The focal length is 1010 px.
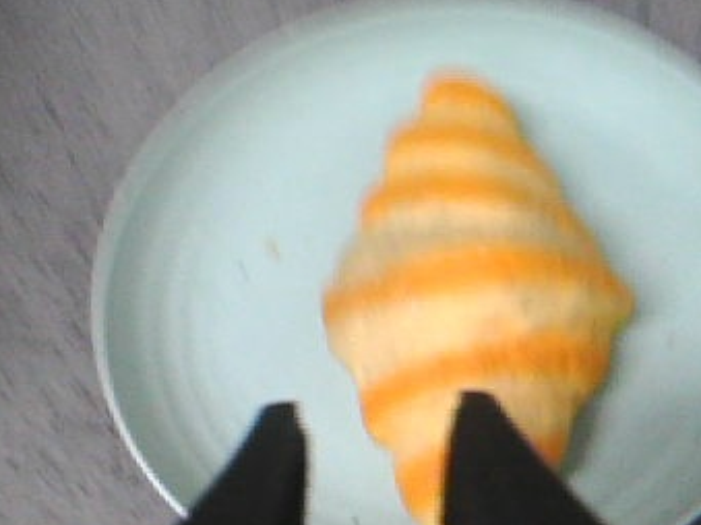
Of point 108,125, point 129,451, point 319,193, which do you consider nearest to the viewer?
point 129,451

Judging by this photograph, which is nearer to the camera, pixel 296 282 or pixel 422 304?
pixel 422 304

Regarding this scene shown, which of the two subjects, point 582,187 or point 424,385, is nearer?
point 424,385

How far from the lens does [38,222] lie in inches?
13.79

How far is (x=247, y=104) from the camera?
340mm

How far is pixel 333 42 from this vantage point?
1.123 feet

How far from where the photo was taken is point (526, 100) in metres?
0.333

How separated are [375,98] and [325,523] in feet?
0.474

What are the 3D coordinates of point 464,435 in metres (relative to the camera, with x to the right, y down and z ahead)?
(0.012, 0.019, 0.112)

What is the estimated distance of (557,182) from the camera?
0.297m

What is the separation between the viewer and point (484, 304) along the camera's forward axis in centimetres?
25.4

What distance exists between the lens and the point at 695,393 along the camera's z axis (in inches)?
10.86

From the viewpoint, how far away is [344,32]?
0.341 meters

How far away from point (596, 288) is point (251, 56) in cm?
14.7

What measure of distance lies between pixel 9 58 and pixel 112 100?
0.166ft

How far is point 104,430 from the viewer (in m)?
0.308

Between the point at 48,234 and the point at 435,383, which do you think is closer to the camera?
the point at 435,383

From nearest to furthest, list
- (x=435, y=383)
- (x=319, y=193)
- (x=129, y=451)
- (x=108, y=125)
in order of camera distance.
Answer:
(x=435, y=383) → (x=129, y=451) → (x=319, y=193) → (x=108, y=125)

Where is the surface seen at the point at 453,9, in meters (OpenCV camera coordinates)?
(0.035, -0.086, 0.338)

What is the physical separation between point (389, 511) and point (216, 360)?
0.070 metres

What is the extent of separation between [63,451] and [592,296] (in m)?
0.162

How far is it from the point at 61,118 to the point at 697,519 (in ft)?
0.827

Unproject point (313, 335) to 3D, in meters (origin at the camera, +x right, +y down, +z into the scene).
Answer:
(-0.011, 0.022, 0.308)
